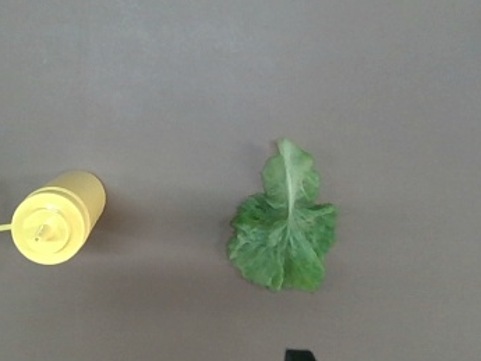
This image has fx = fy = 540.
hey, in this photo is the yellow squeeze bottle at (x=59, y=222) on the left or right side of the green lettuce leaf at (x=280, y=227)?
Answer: left
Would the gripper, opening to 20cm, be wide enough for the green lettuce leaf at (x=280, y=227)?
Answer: yes
